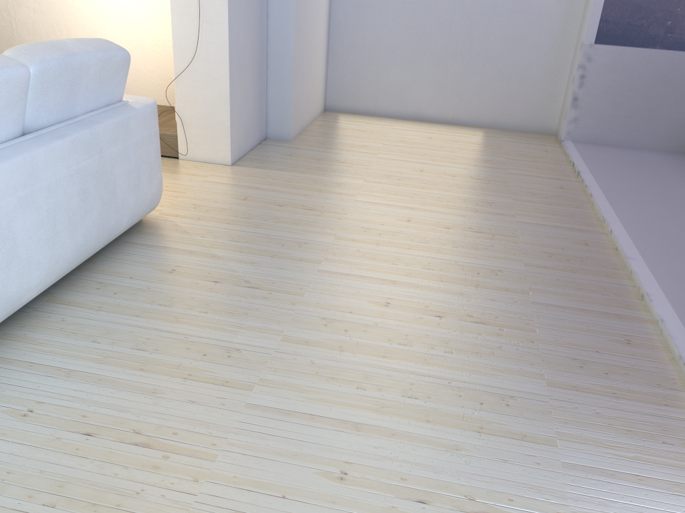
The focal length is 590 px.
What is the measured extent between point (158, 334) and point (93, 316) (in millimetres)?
269

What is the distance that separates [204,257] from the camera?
2.58 meters

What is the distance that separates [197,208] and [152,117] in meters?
0.56

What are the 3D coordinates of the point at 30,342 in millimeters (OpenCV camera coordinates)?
(-1026, 283, 1950)

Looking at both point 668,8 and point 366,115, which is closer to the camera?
point 366,115

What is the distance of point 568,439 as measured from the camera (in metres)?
1.70

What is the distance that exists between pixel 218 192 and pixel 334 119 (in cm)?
202

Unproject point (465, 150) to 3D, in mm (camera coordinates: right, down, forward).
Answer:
(925, -794, 4445)

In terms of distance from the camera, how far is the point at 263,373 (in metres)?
1.88

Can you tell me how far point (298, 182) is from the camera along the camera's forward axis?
356 cm

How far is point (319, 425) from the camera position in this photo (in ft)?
5.53

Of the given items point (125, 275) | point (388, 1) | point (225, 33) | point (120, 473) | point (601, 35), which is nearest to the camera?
point (120, 473)

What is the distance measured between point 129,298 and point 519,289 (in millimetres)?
1572

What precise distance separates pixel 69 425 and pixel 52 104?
119 centimetres

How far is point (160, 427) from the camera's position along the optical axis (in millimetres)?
1636

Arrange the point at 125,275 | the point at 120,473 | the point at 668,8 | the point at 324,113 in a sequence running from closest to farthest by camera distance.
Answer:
the point at 120,473, the point at 125,275, the point at 324,113, the point at 668,8

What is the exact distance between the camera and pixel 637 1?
7574 millimetres

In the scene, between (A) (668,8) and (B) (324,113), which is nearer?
(B) (324,113)

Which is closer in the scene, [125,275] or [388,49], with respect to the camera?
[125,275]

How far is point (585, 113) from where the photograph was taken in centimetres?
468

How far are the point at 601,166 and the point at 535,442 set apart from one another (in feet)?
9.90

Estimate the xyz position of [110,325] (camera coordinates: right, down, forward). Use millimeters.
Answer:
(-808, 241, 2067)

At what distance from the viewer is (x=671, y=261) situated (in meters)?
2.78
